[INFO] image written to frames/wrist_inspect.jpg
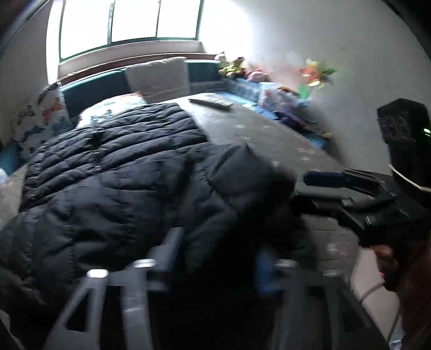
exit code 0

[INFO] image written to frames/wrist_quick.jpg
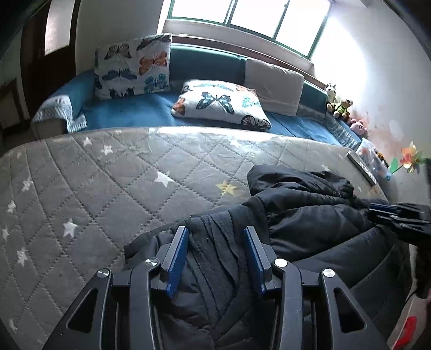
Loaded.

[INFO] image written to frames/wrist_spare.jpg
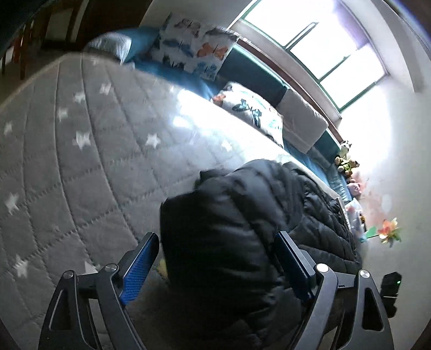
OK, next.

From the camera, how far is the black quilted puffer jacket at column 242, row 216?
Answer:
Around 12 centimeters.
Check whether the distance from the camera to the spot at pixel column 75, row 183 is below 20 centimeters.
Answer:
yes
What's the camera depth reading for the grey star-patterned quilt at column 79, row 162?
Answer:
Maybe 14 centimeters.
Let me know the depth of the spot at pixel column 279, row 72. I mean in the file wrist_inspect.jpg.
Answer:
The camera is 145 centimeters from the spot at pixel column 279, row 72.
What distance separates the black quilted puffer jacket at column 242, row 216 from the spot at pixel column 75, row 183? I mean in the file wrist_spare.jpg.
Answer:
Estimated: 17 centimeters.
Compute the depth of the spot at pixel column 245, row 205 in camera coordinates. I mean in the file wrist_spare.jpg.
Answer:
Maybe 12 centimeters.
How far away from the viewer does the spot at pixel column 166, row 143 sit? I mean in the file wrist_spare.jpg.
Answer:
I'd say 22 centimeters.
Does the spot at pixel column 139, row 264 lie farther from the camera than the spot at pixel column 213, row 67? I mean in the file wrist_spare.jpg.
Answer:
no
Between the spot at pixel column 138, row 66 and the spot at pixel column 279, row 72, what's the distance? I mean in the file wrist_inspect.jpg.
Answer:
Roughly 138 centimeters.
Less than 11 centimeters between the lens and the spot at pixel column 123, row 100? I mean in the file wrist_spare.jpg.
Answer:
no
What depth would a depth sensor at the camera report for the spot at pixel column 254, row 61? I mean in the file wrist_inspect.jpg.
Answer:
Around 162 centimeters.
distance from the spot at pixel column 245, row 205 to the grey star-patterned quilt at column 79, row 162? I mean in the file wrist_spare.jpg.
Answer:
It's about 18 centimeters.
